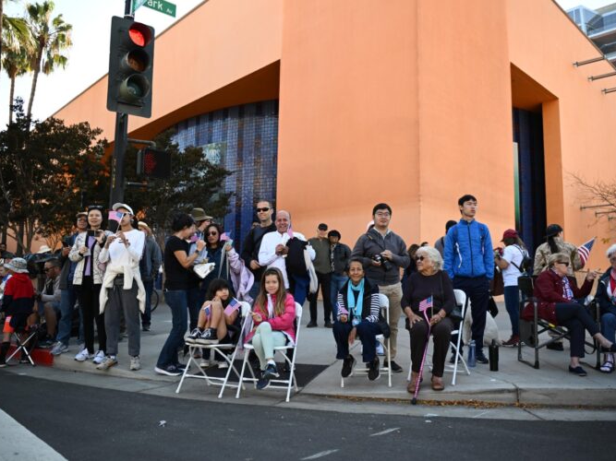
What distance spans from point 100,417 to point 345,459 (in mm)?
2271

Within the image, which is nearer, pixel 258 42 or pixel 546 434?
pixel 546 434

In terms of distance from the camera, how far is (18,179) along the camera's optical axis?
52.2 feet

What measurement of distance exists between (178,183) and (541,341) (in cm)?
1221

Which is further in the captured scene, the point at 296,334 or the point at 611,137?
the point at 611,137

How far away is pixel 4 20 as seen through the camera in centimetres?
1705

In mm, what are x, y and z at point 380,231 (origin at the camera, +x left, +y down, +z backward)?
(-860, 17, -6156)

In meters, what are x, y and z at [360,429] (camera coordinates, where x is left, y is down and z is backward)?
(-0.41, 1.54, -4.00)

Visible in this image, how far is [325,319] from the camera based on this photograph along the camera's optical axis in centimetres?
947

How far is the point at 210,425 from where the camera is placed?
13.6 ft

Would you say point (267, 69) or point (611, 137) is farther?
point (611, 137)

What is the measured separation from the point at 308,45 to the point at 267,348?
42.5 ft

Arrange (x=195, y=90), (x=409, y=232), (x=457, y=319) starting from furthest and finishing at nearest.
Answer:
(x=195, y=90) → (x=409, y=232) → (x=457, y=319)

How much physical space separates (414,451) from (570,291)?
357cm

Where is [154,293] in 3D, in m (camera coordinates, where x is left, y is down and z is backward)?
(3.47, 1.43, -11.71)

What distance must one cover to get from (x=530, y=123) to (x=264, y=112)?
10971 mm

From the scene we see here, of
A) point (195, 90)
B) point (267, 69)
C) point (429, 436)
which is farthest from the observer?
point (195, 90)

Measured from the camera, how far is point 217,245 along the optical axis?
695 cm

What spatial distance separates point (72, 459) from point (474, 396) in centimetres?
343

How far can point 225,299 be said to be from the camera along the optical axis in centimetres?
575

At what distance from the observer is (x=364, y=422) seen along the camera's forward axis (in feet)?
13.8

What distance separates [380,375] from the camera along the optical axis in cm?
554

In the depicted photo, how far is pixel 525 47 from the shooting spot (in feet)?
57.8
